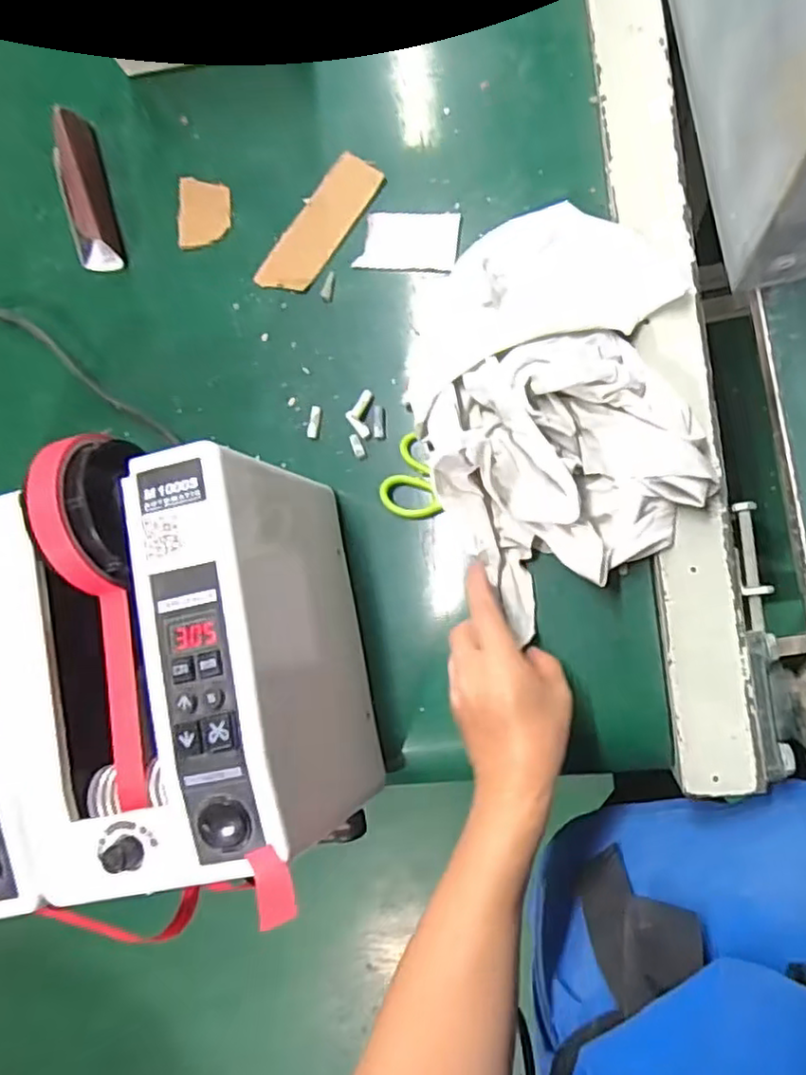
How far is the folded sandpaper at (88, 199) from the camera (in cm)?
49.1
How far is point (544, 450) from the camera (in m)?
0.37
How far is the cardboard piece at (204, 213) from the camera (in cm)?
48.9
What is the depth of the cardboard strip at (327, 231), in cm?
47.6
